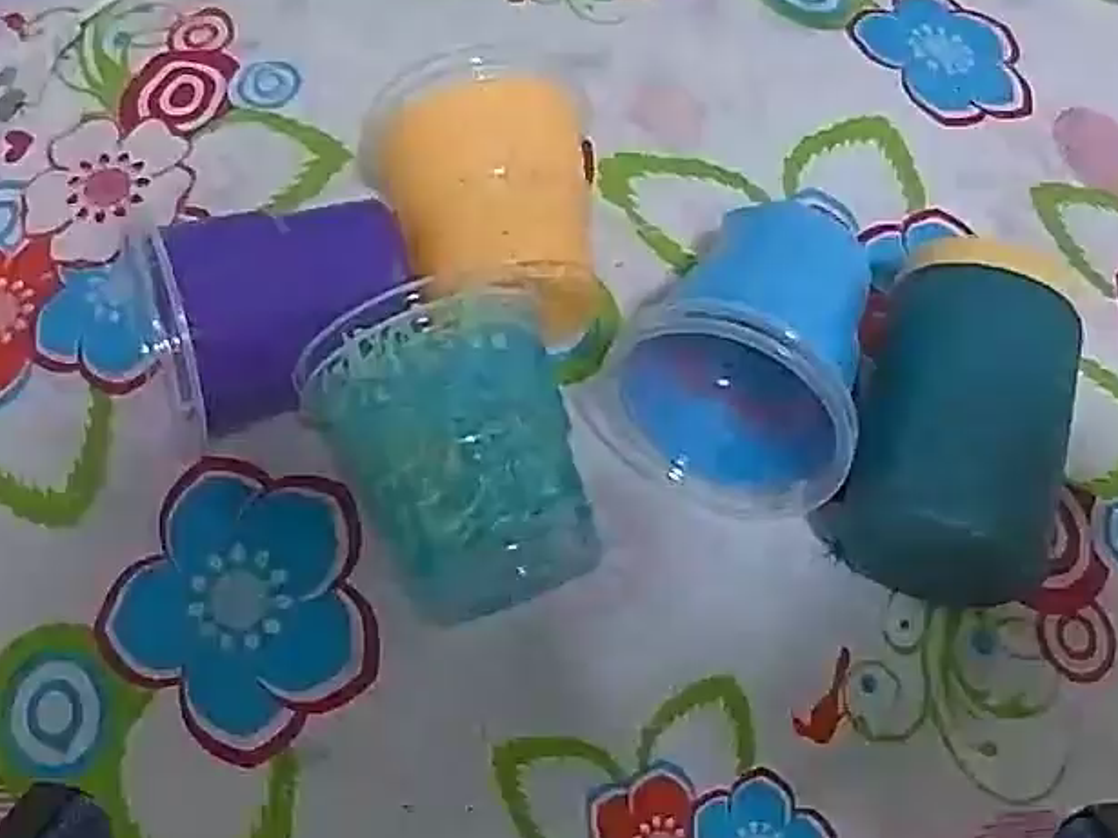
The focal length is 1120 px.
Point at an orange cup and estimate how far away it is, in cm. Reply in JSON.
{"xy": [473, 137], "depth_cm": 33.3}
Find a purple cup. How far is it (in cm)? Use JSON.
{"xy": [242, 293], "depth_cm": 30.0}
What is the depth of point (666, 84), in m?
0.436
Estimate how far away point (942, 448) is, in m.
0.309
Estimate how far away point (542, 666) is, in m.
0.324
